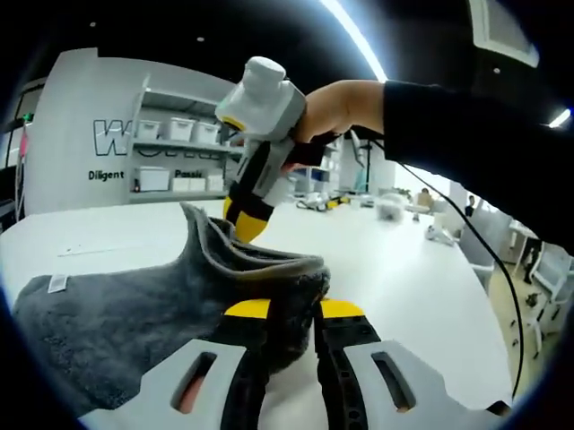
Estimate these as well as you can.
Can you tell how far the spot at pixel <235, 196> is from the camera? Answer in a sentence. The range from the camera to the spot at pixel <235, 196> is 21.1 cm.
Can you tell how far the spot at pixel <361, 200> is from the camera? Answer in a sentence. The range from the camera to the spot at pixel <361, 200> is 134.3 cm.
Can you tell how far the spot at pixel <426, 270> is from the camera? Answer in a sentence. The range from the camera to the spot at pixel <426, 270> is 28.2 cm.
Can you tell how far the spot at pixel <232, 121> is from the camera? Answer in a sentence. The range from the camera to the spot at pixel <232, 121> is 16.7 cm.
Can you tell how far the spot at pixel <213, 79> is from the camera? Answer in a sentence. The range from the camera to the spot at pixel <213, 79> is 231.4 cm.
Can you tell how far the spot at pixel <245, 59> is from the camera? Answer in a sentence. The range from the camera to the spot at pixel <245, 59> is 201.3 cm.
